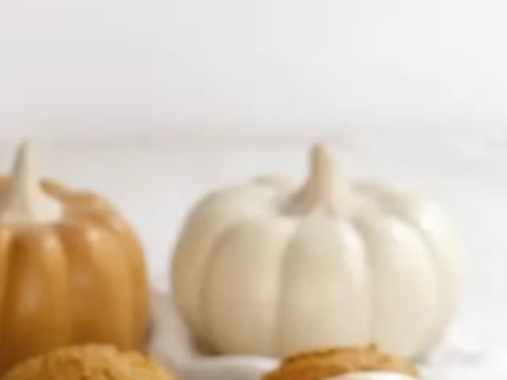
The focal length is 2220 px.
> how far apart the ceramic pumpkin @ (316, 266) and the orange pumpkin decoration @ (12, 278)
10.7 cm
> how far apart point (164, 324) and point (94, 50)
20.1 cm
> how far apart point (494, 97) and point (28, 285)
34.4 cm
> Give me the depth of the ceramic pumpkin @ (316, 266).
77.1 cm
> is the camera less than 50 cm away from the orange pumpkin decoration @ (12, 278)
(Y/N)
N
> Distance of point (494, 97) from the lens?
100.3 cm
> Need depth of point (94, 50) from the camera.
97.7 cm
